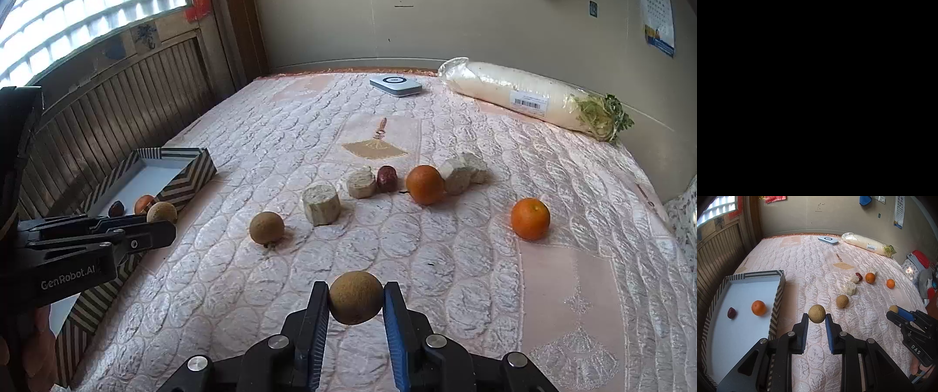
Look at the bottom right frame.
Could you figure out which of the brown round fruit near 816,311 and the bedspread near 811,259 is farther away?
Looks like the bedspread.

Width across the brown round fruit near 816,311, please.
About 2.2 cm.

